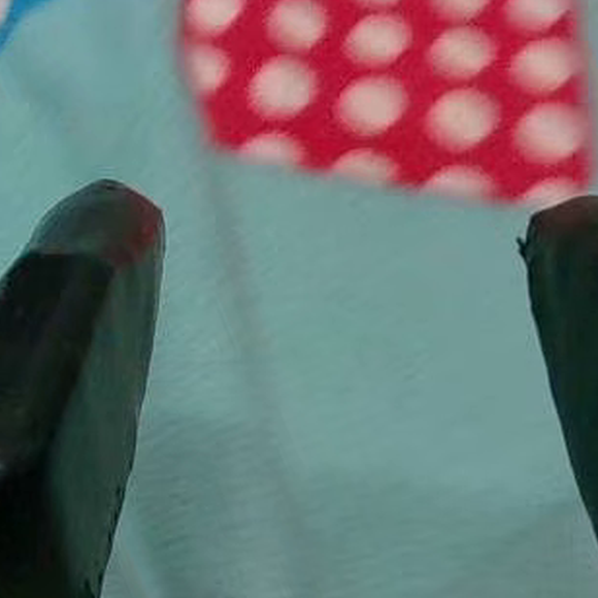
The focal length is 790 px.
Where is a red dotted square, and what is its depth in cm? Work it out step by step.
Location: (379, 35)
Endpoints: (184, 0), (586, 66)
Apparent size = sqrt((586 - 184)^2 + (66 - 0)^2) = 407 px
True size ≈ 13.7 cm
Depth = focal length * true size / apparent size = 790 * 13.7 / 407 = 26.6 cm
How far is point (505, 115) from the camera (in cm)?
24.9
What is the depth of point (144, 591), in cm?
14.2
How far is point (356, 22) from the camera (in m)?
0.27
